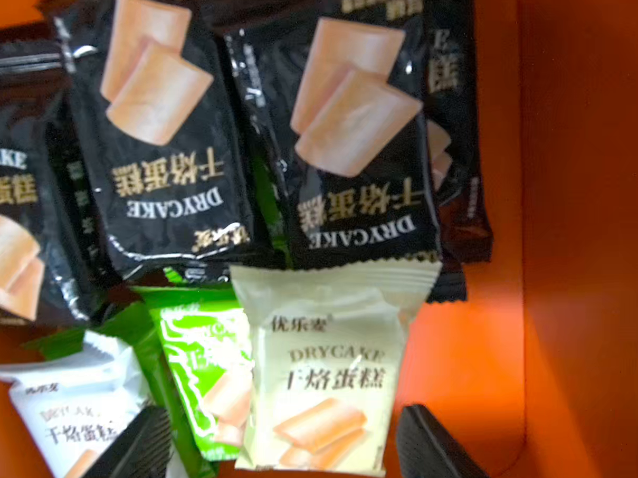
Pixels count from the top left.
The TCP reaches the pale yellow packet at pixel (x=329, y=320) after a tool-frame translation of 1.1 cm right, 2.7 cm up and 1.2 cm forward.
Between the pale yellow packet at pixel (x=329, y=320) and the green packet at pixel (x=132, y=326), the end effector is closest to the pale yellow packet.
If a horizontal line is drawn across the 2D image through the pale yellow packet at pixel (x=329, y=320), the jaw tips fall below it.
